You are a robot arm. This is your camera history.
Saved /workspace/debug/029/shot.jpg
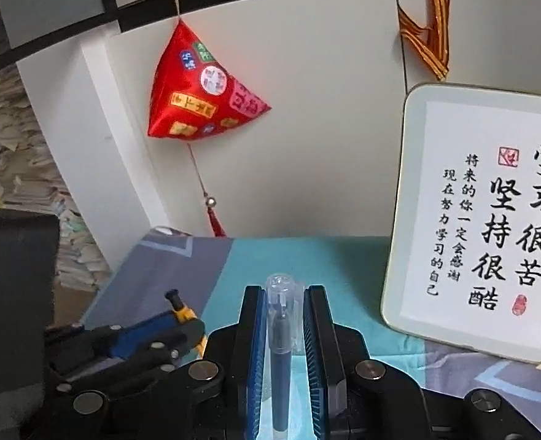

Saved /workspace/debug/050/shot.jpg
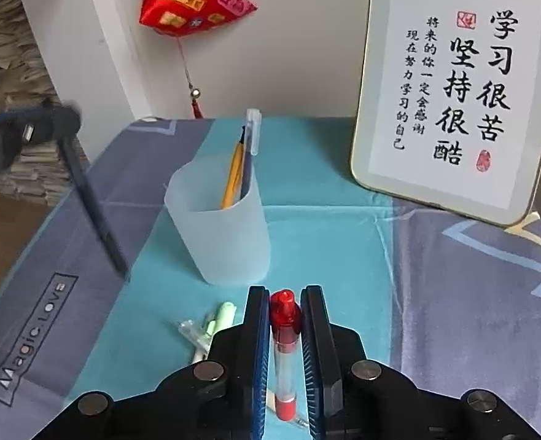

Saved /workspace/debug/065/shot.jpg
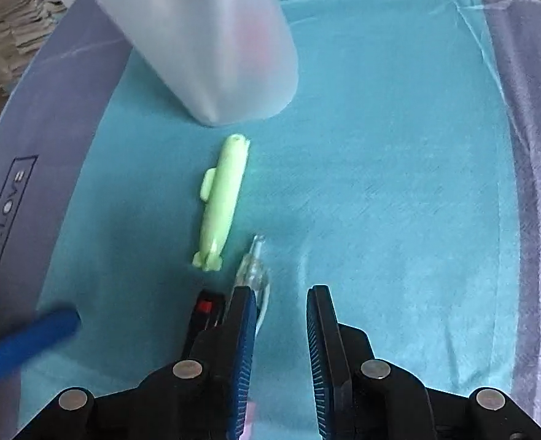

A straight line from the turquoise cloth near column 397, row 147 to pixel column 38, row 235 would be 9 inches long.
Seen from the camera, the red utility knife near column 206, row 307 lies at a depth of 6 inches.
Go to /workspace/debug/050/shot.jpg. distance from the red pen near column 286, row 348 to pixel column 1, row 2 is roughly 46 inches
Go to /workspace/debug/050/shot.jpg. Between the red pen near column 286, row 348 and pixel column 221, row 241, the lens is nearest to the red pen near column 286, row 348.
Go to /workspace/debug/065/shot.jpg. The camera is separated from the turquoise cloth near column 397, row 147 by 6 inches.
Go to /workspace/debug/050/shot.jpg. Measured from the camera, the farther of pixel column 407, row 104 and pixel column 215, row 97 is pixel column 215, row 97.
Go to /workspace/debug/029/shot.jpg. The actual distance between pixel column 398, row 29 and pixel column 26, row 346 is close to 22 inches.
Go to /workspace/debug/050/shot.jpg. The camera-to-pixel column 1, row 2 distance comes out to 29 inches.
